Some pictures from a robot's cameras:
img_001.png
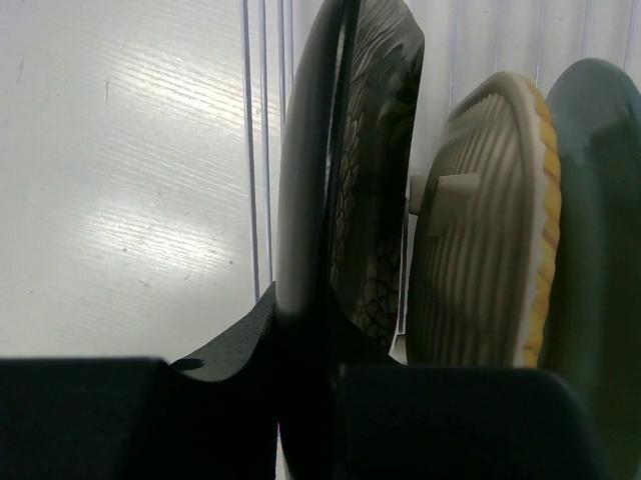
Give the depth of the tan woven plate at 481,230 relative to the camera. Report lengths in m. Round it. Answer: 0.13
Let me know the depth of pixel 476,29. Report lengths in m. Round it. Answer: 0.28
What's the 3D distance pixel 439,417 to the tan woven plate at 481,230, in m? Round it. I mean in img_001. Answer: 0.10
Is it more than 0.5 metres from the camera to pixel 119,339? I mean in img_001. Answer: No
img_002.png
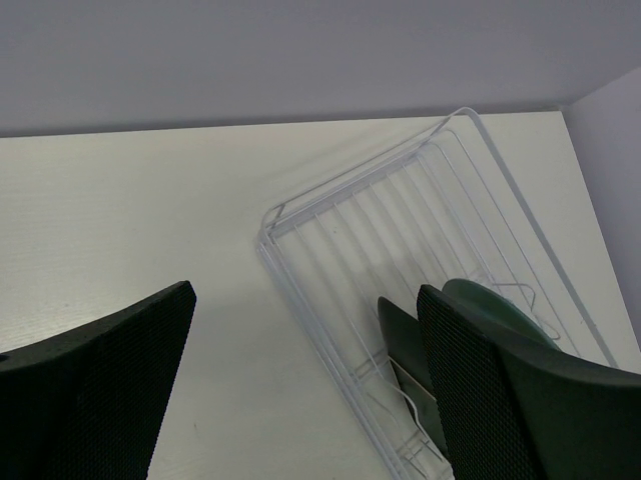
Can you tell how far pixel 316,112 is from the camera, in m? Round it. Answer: 0.49
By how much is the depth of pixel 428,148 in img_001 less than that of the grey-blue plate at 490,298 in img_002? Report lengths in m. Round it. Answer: 0.07
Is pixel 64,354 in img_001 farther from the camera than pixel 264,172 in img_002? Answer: No
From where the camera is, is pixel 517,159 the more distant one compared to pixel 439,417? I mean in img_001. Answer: Yes
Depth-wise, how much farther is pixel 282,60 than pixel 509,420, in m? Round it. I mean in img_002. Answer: 0.29
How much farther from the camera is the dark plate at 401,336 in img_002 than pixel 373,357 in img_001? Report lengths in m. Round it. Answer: 0.29
